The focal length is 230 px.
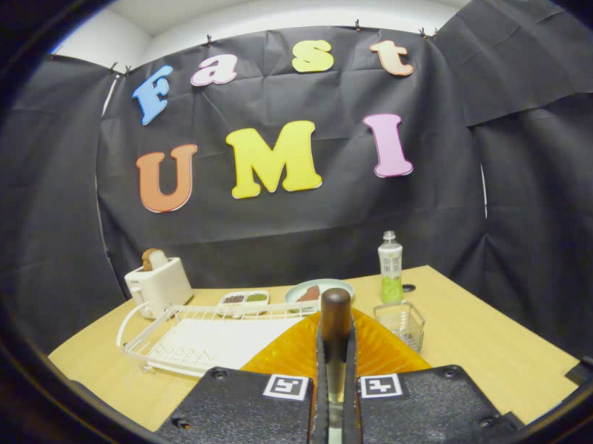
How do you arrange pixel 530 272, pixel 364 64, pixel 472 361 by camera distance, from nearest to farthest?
pixel 472 361, pixel 530 272, pixel 364 64

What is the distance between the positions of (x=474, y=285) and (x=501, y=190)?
1.662 feet

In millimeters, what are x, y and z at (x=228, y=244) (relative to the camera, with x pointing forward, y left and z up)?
(859, 261, -97)

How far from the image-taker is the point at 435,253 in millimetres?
809

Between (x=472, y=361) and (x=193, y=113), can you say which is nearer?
(x=472, y=361)

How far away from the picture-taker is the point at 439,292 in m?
0.52

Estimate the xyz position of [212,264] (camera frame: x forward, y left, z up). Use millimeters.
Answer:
(866, 333, -190)

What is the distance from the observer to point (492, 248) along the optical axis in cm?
72.9

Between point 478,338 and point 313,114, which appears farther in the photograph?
point 313,114

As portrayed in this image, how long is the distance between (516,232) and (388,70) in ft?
3.12

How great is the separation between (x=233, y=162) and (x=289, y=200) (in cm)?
26.9

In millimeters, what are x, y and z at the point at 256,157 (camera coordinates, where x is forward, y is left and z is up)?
(830, 155, 271)

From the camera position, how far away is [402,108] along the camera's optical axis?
768mm

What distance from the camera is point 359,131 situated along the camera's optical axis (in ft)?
2.64

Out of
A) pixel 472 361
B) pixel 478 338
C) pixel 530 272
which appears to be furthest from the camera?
pixel 530 272

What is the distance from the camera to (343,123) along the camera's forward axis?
0.81 m

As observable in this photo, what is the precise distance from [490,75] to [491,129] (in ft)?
0.92

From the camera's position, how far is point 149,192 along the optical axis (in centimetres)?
83.2

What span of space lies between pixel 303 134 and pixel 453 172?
2.059 feet

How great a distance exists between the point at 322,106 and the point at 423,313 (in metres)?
0.86

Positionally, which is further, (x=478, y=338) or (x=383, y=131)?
(x=383, y=131)

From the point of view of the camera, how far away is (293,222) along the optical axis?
84.7 centimetres

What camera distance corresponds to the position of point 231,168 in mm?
835
